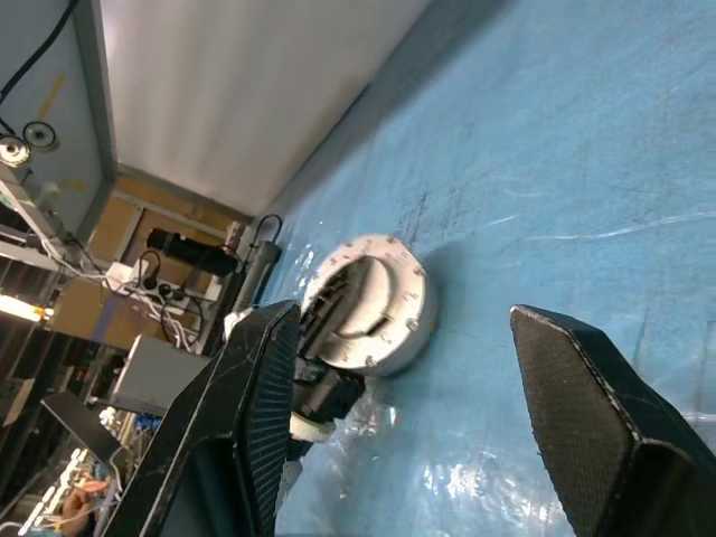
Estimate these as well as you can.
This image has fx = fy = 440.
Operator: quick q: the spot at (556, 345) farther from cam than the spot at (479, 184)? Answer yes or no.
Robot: No
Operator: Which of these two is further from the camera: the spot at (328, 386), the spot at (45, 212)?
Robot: The spot at (45, 212) sits farther back.
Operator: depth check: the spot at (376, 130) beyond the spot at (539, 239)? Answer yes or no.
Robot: Yes
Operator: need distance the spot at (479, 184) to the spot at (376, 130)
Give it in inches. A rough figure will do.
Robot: That's roughly 13 inches.
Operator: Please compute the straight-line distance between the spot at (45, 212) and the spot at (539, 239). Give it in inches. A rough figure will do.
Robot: Close to 32 inches.
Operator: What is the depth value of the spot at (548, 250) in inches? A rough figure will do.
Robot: Close to 9 inches.
